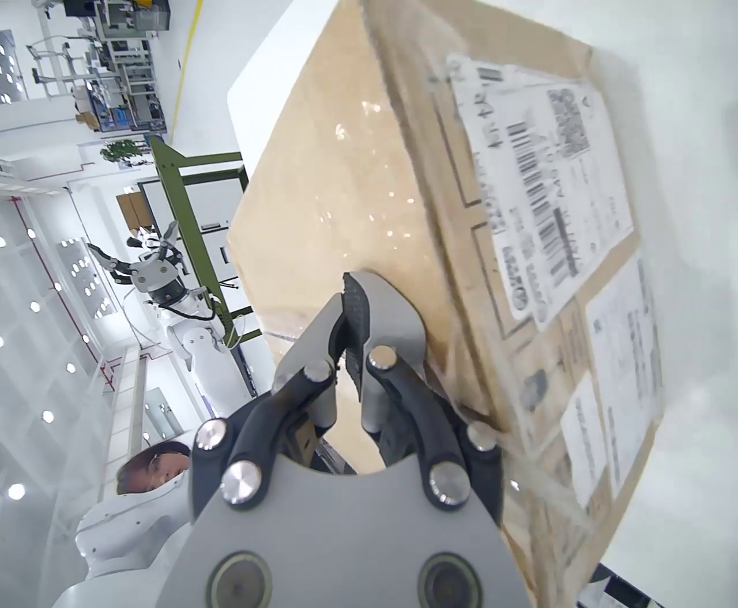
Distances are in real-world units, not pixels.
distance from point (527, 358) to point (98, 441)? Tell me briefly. The straight-line distance between point (527, 358) and point (98, 441) is 7.387 meters.
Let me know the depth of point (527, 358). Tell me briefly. The distance from the camera to point (527, 358) is 0.088 meters.
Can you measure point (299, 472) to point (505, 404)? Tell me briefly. As the crow flies, point (299, 472) to point (505, 404) is 0.063 meters.
